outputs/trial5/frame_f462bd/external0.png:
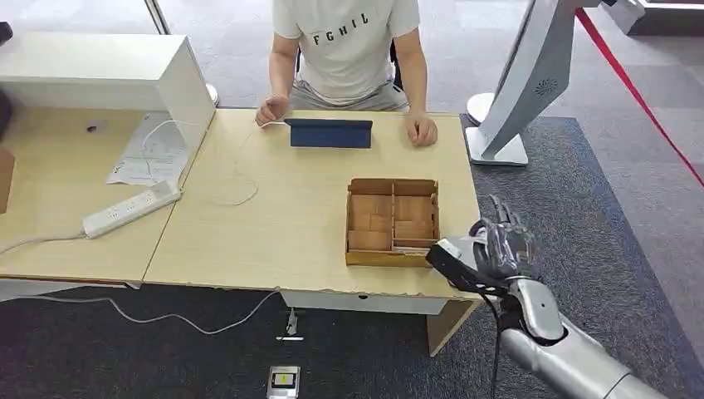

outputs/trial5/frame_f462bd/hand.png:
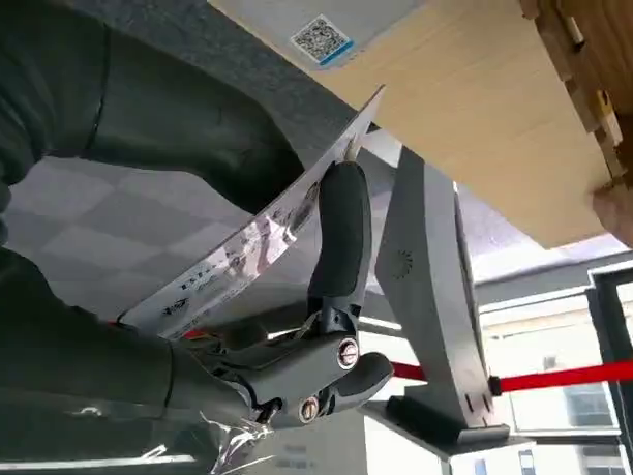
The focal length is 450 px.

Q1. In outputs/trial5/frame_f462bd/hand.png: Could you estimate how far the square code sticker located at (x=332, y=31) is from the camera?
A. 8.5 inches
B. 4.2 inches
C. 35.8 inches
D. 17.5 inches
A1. A.

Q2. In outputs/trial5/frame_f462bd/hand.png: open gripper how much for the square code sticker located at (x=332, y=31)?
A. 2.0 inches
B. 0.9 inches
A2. B.

